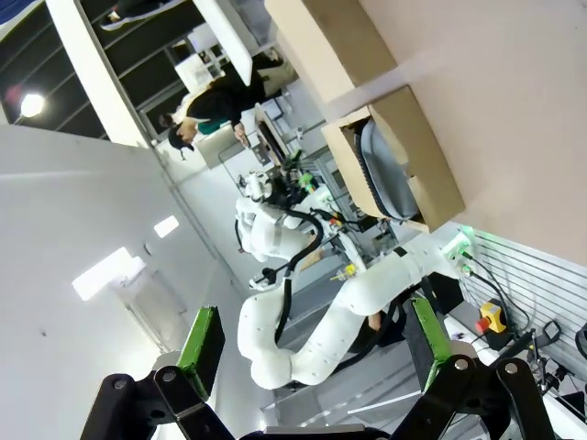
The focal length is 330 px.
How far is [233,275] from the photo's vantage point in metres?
6.122

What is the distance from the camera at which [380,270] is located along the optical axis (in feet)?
2.831

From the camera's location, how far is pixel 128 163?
4.339 metres

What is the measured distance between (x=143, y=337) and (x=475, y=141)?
2793mm

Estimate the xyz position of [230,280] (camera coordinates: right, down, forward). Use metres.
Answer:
(-1.102, 0.940, 5.808)

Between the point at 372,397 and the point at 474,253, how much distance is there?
128.98 inches

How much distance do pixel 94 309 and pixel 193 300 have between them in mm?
1833

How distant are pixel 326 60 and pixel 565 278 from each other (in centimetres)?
63.2

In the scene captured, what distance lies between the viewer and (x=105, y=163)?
3.639 metres

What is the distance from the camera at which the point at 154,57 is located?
5295mm

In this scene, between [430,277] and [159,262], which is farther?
[159,262]

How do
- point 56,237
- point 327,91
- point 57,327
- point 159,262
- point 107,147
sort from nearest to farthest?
point 327,91, point 57,327, point 56,237, point 159,262, point 107,147

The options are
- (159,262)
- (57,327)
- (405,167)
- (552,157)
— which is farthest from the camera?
(159,262)

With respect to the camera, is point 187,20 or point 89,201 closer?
point 89,201

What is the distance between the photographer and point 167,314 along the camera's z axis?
3085 millimetres

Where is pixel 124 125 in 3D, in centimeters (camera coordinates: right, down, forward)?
(-299.2, -182.4, 522.7)

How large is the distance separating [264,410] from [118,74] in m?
6.109

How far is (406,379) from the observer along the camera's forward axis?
3.465 meters

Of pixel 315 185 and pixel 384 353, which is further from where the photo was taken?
pixel 384 353

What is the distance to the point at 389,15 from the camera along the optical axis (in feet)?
1.333

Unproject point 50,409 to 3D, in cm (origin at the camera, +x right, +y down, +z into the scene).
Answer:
(-132.3, 99.2, 127.4)

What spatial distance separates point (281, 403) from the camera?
4.013 m

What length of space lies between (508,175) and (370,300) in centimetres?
51.5
